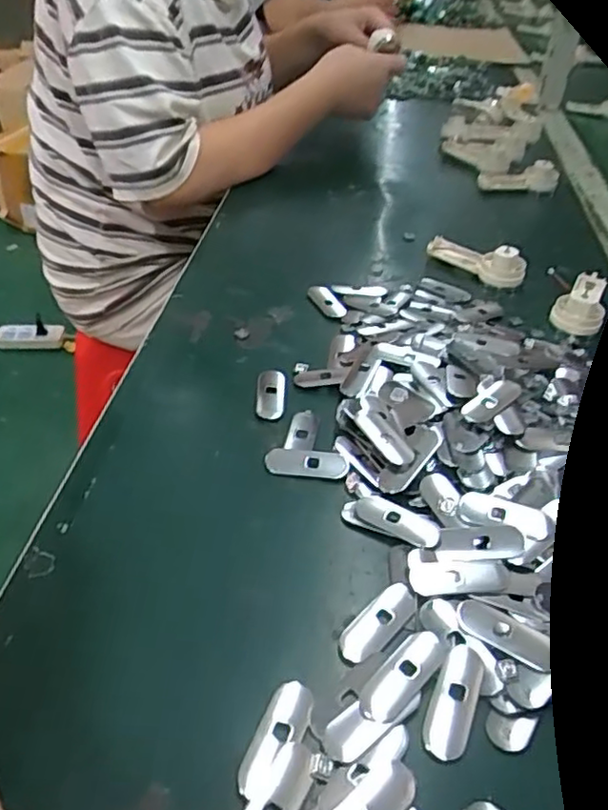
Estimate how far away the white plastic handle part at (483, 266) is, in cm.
59.8
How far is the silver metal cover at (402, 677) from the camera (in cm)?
29.5
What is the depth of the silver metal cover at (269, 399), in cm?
45.6
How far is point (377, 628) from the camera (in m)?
0.317
